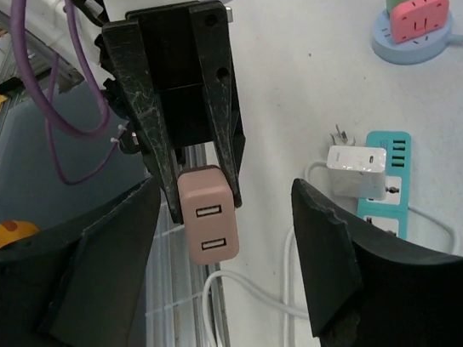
If the gripper needs to reach the white charger at pixel (357, 167), does it go right or left from the camera's viewpoint?
right

Seen by the camera, which item is not farther right, the pinkish-brown USB adapter at pixel (206, 194) or the white charger at pixel (357, 167)?
the pinkish-brown USB adapter

If the pinkish-brown USB adapter at pixel (206, 194) and the teal power strip at pixel (387, 213) were lined up directly in front of the lens without changing how far each is from it, which would be at least partly hidden, the pinkish-brown USB adapter at pixel (206, 194) or the teal power strip at pixel (387, 213)?
the teal power strip

If each object's y is its pixel distance from the top edge of the image, which is nearer zero, the pink USB charger plug at pixel (420, 15) or the white charger at pixel (357, 167)?
the pink USB charger plug

With the least rotation, the arm should get the pink USB charger plug at pixel (420, 15) off the edge of the image. Should the camera yaw right or left?
left

If the pink USB charger plug at pixel (420, 15) gets towed away from the middle of the image, which side goes last, right or left?
left

